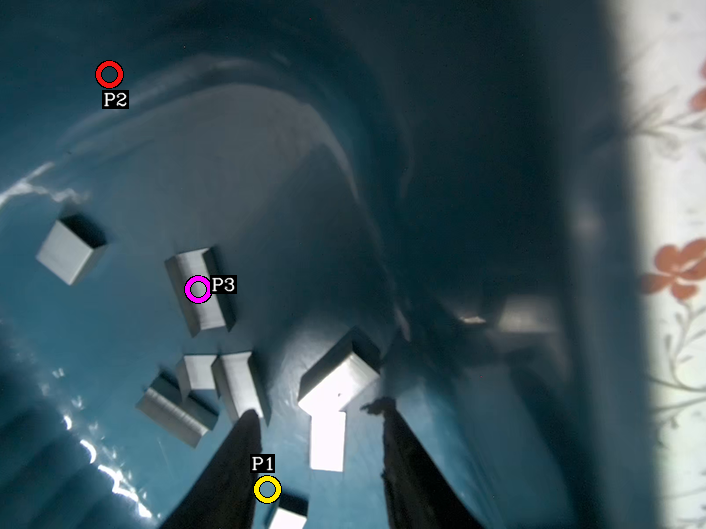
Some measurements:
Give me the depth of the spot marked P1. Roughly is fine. Seen from the camera, the spot marked P1 lies at a depth of 5 in.
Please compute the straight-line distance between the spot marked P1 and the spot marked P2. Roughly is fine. The spot marked P1 and the spot marked P2 sit about 6 in from each other.
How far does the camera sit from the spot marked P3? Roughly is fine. In this image, the depth of the spot marked P3 is roughly 4 in.
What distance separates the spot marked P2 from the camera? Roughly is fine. The camera sees the spot marked P2 at a depth of 3 in.
